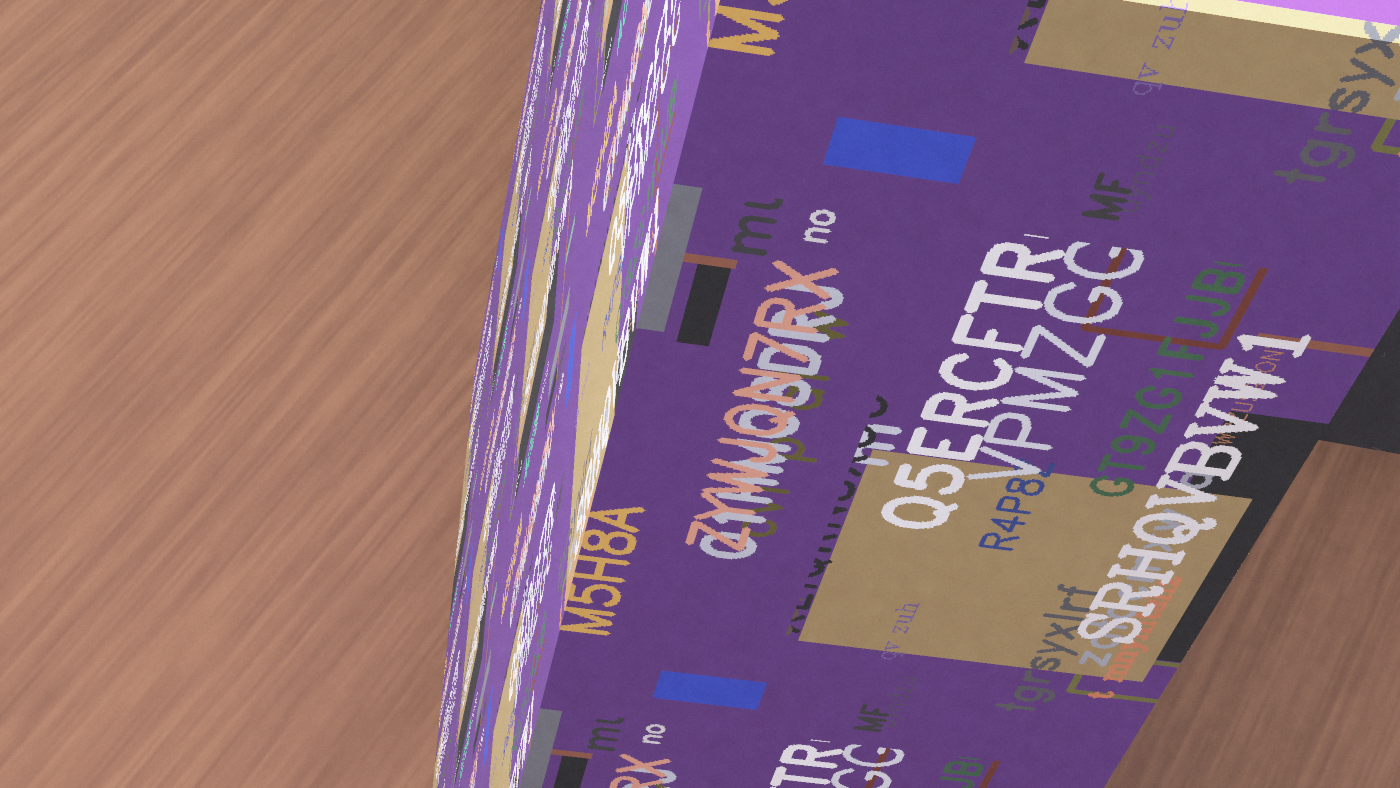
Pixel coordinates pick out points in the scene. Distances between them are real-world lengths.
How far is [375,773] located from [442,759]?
0.029 meters

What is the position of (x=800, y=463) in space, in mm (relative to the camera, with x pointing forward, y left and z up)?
(204, -8, -6)

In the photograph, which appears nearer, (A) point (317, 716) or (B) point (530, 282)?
(B) point (530, 282)

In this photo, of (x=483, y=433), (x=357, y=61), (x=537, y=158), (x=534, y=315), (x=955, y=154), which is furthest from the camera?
(x=357, y=61)

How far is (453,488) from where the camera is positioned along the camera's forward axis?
48.4 centimetres

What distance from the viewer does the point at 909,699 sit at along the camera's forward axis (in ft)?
0.760

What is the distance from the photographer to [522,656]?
0.266 m

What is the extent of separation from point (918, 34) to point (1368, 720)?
1.162 feet

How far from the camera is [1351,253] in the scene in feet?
0.600

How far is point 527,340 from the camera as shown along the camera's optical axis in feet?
1.092

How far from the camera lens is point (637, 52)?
0.730 feet

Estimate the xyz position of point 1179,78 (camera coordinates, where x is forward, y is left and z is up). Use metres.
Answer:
(0.170, -0.033, 0.021)

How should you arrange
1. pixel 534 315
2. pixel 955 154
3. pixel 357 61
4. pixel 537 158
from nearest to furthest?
pixel 955 154 → pixel 534 315 → pixel 537 158 → pixel 357 61

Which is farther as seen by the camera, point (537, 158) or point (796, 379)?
point (537, 158)

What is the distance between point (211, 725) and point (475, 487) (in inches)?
2.58

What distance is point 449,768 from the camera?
15.38 inches

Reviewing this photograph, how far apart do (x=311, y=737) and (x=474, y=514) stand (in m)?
0.057

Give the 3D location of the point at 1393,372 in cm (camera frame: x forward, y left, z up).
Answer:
(51.5, -14.3, 0.4)

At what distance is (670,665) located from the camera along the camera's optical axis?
228 mm

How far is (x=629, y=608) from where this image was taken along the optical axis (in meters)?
0.221

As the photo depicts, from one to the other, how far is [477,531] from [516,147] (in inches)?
3.11

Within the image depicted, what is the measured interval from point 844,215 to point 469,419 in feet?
1.049

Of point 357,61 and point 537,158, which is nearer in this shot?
point 537,158
